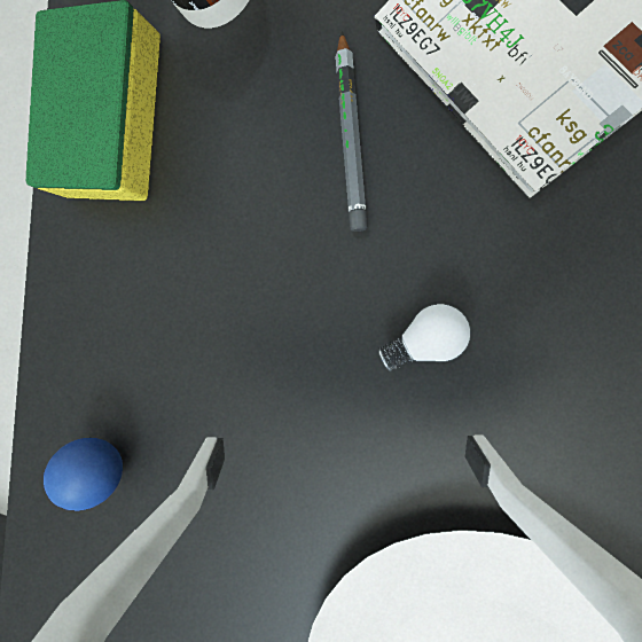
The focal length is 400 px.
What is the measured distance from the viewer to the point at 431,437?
215mm

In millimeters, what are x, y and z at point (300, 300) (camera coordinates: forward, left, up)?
(233, 12, 12)

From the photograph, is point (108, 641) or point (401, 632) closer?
point (401, 632)

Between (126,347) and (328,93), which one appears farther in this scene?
(126,347)

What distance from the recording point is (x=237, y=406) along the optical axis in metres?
0.246

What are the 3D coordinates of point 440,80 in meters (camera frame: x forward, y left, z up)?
(0.197, -0.059, 0.118)

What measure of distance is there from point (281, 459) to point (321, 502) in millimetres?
34

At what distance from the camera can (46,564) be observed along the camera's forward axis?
292mm

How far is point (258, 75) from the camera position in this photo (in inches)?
9.33

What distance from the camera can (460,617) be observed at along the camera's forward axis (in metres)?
0.209

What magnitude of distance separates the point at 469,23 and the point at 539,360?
167mm

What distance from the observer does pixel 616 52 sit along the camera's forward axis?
17.7 cm

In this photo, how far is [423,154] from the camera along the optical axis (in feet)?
0.697

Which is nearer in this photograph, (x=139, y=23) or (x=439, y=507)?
(x=439, y=507)

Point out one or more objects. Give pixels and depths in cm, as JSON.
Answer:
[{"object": "pencil", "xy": [351, 136], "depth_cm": 21.4}, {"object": "bulb", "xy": [429, 337], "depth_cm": 18.8}, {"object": "ball", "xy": [83, 474], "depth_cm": 23.5}, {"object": "sponge", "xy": [92, 102], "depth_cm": 23.4}]

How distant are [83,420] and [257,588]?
162 millimetres

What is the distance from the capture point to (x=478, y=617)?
8.12 inches

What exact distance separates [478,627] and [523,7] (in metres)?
0.305
